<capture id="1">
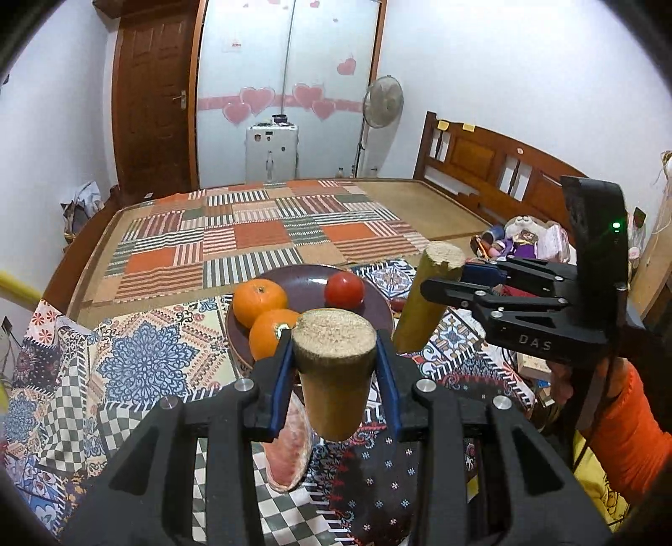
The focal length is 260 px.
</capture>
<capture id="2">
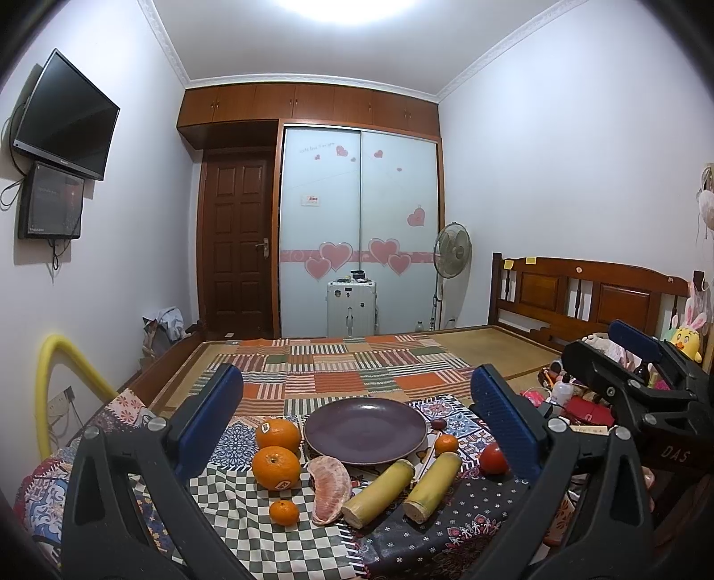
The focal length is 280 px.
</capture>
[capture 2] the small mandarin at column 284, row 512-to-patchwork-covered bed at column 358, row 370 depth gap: 0.896 metres
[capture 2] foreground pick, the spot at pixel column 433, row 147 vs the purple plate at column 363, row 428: the purple plate at column 363, row 428
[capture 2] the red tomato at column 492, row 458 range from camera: 0.279 metres
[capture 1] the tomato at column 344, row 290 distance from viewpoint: 0.305 metres
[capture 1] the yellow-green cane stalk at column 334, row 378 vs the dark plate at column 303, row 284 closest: the yellow-green cane stalk
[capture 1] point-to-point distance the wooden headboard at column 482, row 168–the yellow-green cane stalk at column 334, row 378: 1.534 metres
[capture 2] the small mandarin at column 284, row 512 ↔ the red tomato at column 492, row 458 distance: 0.267 metres
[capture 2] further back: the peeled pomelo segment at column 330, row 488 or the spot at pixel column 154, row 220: the spot at pixel column 154, row 220
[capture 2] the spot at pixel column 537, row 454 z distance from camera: 0.060 metres
